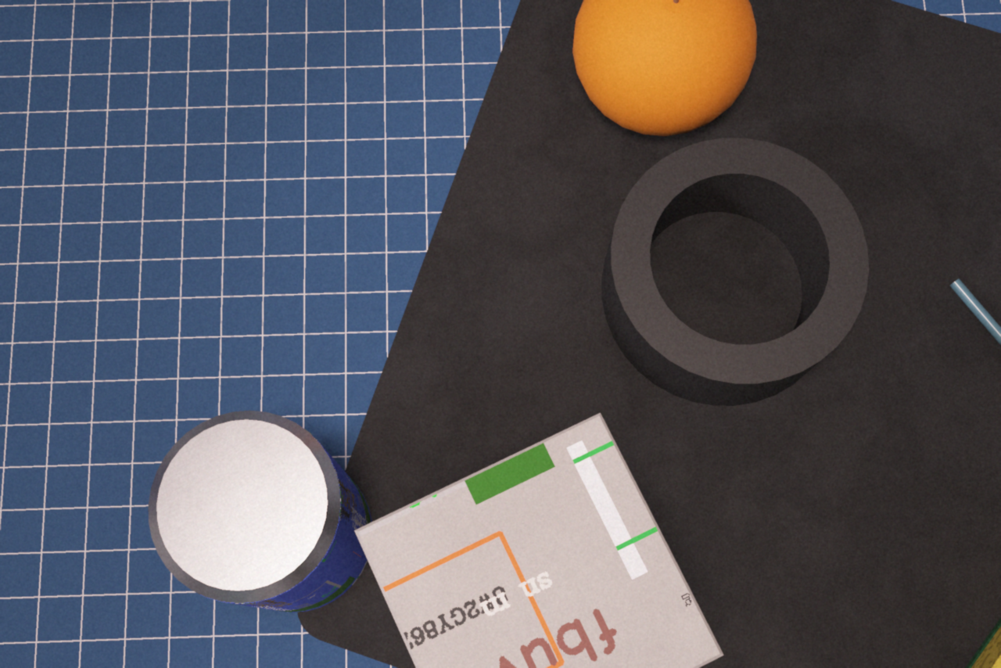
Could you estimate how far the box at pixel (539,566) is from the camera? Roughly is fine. The camera is 32 centimetres from the box at pixel (539,566).
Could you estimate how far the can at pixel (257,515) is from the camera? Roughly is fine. The camera is 41 centimetres from the can at pixel (257,515).
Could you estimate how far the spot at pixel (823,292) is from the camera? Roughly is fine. The camera is 51 centimetres from the spot at pixel (823,292).
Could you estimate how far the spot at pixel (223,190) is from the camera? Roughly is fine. The camera is 57 centimetres from the spot at pixel (223,190).
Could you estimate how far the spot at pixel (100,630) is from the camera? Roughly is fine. The camera is 52 centimetres from the spot at pixel (100,630).
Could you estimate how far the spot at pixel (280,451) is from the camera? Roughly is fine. The camera is 42 centimetres from the spot at pixel (280,451).
